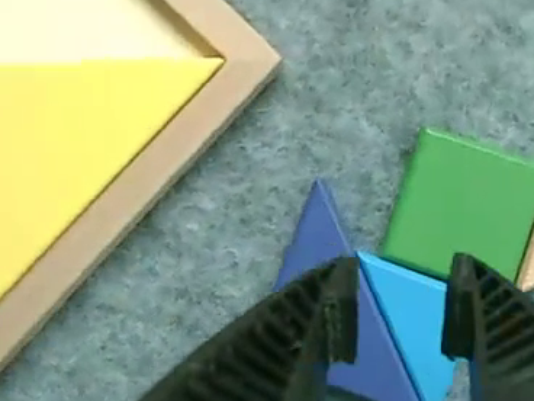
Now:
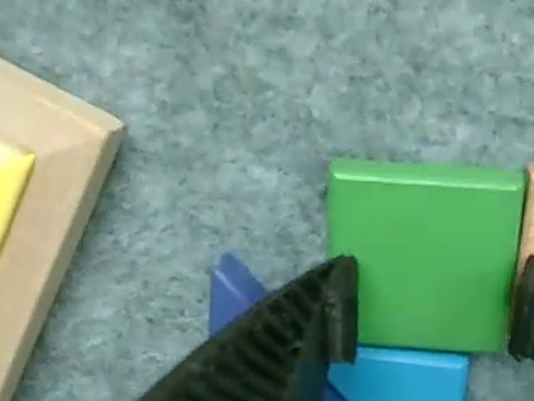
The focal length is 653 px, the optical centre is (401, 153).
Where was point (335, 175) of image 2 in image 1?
[428, 131]
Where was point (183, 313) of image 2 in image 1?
[271, 220]
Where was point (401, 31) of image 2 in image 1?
[488, 53]
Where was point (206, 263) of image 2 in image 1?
[302, 184]
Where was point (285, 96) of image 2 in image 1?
[400, 76]
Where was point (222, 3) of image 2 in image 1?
[378, 3]
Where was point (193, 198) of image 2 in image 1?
[311, 132]
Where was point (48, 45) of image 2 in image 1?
out of view
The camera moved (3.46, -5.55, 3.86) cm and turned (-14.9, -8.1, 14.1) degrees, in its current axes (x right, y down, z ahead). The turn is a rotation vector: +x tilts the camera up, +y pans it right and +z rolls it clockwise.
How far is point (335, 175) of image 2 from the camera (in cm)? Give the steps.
Match in image 1: (428, 131)
Lens distortion: small
Without the rotation = (428, 131) rotated by (14.9, 8.1, -14.1) degrees = (496, -63)
Parallax in y = -63 - 175 = -238 px
Pixels from centre = -63 - 153 = -216 px
Depth = (focal length * move down - pixels from centre * move ahead) / parallax = (653 * (-5.55) - (-216) * 3.86) / (-238) = (-3624.15 - (-833.76)) / (-238) = -2790.39 / (-238) = 11.7 cm
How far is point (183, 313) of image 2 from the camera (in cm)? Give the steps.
Match in image 1: (271, 220)
Lens distortion: small
Without the rotation = (271, 220) rotated by (14.9, 8.1, -14.1) degrees = (363, 69)
Parallax in y = 69 - 313 = -244 px
Pixels from centre = 69 - 153 = -84 px
Depth = (focal length * move down - pixels from centre * move ahead) / parallax = (653 * (-5.55) - (-84) * 3.86) / (-244) = (-3624.15 - (-324.24)) / (-244) = -3299.91 / (-244) = 13.5 cm
